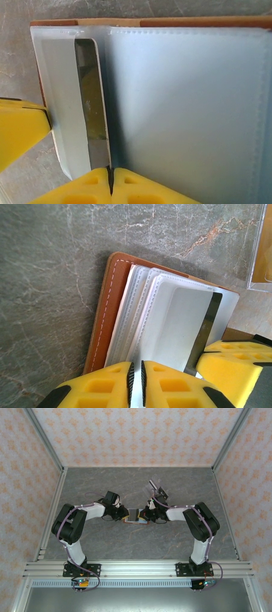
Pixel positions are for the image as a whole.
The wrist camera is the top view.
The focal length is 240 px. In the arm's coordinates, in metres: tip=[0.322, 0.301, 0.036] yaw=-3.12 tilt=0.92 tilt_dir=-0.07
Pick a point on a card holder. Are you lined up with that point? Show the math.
Card holder: pixel (189, 21)
Where the gripper would land if it went straight down: (138, 166)
Gap right in the picture ≈ 0.014 m
Gap up in the picture ≈ 0.061 m
Picture right, in the arm's axes = (cos(yaw), sin(yaw)) = (cos(-3.12), sin(-3.12)) = (-1.000, -0.022)
Picture up, in the arm's axes = (-sin(yaw), cos(yaw)) = (0.022, -1.000)
Move = gap right × picture right + gap up × picture up = 0.014 × (-1.000, -0.022) + 0.061 × (0.022, -1.000) = (-0.013, -0.061) m
New position = tip + move = (0.322, 0.301) + (-0.013, -0.061) = (0.309, 0.240) m
Distance to move = √((-0.013)² + (-0.061)²) = 0.062 m
Lined up (within 0.02 m)? 0.062 ≥ 0.02, so no
